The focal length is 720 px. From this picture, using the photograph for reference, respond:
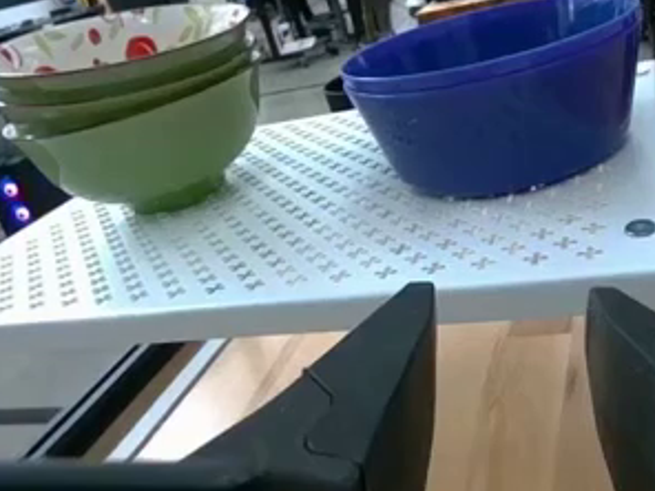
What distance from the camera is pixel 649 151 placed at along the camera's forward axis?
0.24m

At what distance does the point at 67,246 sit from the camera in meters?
0.35

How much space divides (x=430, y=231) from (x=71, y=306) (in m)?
0.13

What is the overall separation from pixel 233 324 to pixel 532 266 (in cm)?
9.7

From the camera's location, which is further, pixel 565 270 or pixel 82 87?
pixel 82 87

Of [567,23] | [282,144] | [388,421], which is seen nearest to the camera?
[388,421]

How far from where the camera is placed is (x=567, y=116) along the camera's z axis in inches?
9.12

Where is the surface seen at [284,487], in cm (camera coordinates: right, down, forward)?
(-0.2, 1.2, 3.8)

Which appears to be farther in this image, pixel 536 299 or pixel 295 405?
pixel 536 299

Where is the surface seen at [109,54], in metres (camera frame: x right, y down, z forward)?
(-0.109, -0.099, 0.387)

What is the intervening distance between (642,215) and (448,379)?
209mm

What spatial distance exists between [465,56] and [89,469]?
30.6 centimetres

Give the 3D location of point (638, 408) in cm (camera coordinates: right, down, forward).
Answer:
(3.7, 1.9, 8.1)

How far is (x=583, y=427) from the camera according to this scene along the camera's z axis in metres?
0.33

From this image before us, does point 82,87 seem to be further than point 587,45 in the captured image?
Yes

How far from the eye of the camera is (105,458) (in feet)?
1.41

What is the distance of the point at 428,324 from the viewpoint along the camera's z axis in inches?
3.52

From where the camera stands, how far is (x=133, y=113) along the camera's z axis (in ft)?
1.03

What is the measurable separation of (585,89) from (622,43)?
2.2 centimetres

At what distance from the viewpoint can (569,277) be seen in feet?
0.62

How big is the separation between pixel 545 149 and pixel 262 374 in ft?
0.89

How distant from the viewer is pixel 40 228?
38.5 centimetres

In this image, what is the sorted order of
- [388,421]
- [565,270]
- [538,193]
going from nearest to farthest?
1. [388,421]
2. [565,270]
3. [538,193]
